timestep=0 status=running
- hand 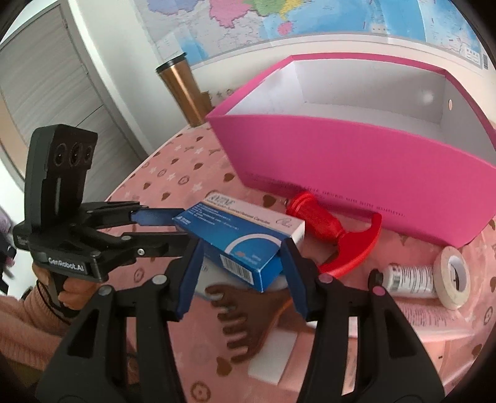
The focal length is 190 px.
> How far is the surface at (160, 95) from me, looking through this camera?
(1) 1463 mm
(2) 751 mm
(2)
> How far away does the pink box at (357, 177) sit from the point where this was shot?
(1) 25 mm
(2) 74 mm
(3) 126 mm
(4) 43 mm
(3)
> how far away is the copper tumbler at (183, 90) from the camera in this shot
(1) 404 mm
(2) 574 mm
(1)
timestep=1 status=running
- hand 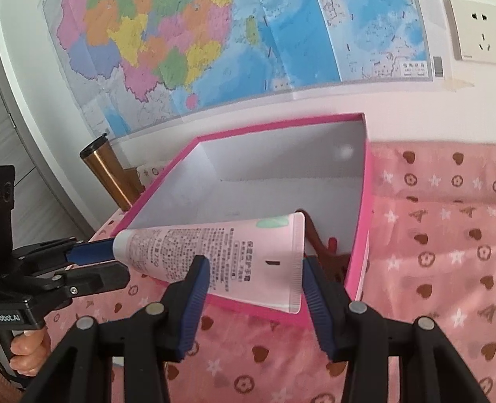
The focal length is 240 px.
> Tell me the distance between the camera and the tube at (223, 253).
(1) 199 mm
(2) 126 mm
(2)
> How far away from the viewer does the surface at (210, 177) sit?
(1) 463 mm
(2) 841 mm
(1)
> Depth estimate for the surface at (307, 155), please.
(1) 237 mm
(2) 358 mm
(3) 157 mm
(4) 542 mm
(2)
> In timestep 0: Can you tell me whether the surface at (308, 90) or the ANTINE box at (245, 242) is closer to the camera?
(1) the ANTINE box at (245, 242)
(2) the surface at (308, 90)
(1)
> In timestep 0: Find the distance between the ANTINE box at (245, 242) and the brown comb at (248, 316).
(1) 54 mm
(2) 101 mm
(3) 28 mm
(1)
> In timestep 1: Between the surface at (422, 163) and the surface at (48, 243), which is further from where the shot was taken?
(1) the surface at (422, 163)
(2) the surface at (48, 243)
(1)
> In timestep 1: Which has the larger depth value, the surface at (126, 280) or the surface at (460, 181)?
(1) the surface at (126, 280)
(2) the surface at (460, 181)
(2)
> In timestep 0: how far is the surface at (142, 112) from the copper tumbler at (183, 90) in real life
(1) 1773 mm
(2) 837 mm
(2)
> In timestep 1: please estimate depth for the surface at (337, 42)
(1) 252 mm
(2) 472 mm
(1)
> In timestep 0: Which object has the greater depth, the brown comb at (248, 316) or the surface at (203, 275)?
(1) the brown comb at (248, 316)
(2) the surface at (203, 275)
(2)
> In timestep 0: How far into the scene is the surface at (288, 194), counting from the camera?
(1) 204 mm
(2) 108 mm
(1)
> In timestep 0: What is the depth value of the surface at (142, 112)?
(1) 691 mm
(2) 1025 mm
(2)
